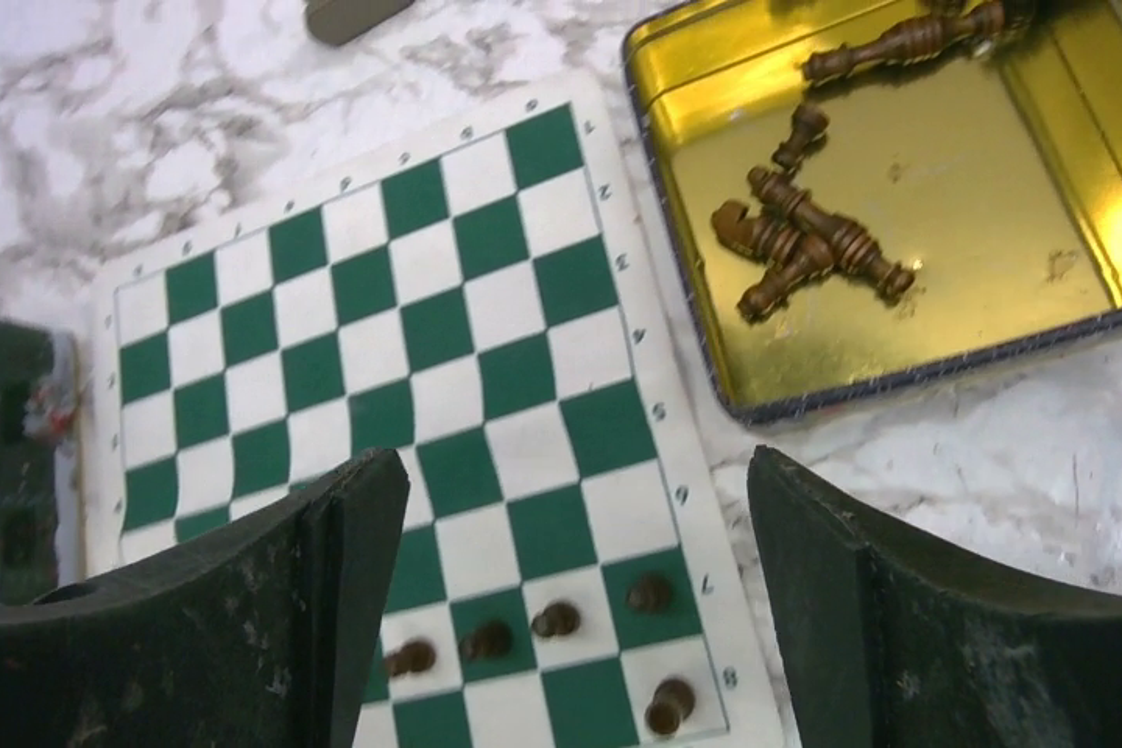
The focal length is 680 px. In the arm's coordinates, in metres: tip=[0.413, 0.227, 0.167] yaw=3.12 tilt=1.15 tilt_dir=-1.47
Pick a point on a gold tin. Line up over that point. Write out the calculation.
Gold tin: pixel (1023, 162)
Where the gripper would land: (684, 506)
Error right in the picture ≈ 0.146 m
Error up in the picture ≈ 0.132 m
Picture right, in the arm's axes = (cos(yaw), sin(yaw)) = (cos(3.12), sin(3.12)) = (-1.000, 0.022)
Picture up, in the arm's axes = (-sin(yaw), cos(yaw)) = (-0.022, -1.000)
Move = error right × picture right + error up × picture up = 0.146 × (-1.000, 0.022) + 0.132 × (-0.022, -1.000) = (-0.149, -0.129) m
New position = tip + move = (0.413, 0.227) + (-0.149, -0.129) = (0.264, 0.098) m
Distance to move = √((-0.149)² + (-0.129)²) = 0.197 m
Lined up before the move (within 0.02 m)? 0.197 ≥ 0.02, so no
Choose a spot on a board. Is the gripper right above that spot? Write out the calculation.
Board: pixel (412, 310)
Where the gripper would land: (684, 506)
Error right in the picture ≈ -0.132 m
Error up in the picture ≈ 0.101 m
Picture right, in the arm's axes = (cos(yaw), sin(yaw)) = (cos(3.12), sin(3.12)) = (-1.000, 0.022)
Picture up, in the arm's axes = (-sin(yaw), cos(yaw)) = (-0.022, -1.000)
Move = error right × picture right + error up × picture up = -0.132 × (-1.000, 0.022) + 0.101 × (-0.022, -1.000) = (0.130, -0.104) m
New position = tip + move = (0.413, 0.227) + (0.130, -0.104) = (0.543, 0.123) m
Distance to move = √(0.130² + (-0.104)²) = 0.166 m
Lined up (within 0.02 m)? 0.166 ≥ 0.02, so no
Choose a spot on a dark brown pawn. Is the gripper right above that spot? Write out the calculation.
Dark brown pawn: pixel (669, 709)
Where the gripper would land: (684, 506)
Error right in the picture ≈ -0.007 m
Error up in the picture ≈ -0.078 m
Picture right, in the arm's axes = (cos(yaw), sin(yaw)) = (cos(3.12), sin(3.12)) = (-1.000, 0.022)
Picture up, in the arm's axes = (-sin(yaw), cos(yaw)) = (-0.022, -1.000)
Move = error right × picture right + error up × picture up = -0.007 × (-1.000, 0.022) + (-0.078) × (-0.022, -1.000) = (0.009, 0.078) m
New position = tip + move = (0.413, 0.227) + (0.009, 0.078) = (0.422, 0.305) m
Distance to move = √(0.009² + 0.078²) = 0.079 m
Lined up (within 0.02 m)? 0.079 ≥ 0.02, so no
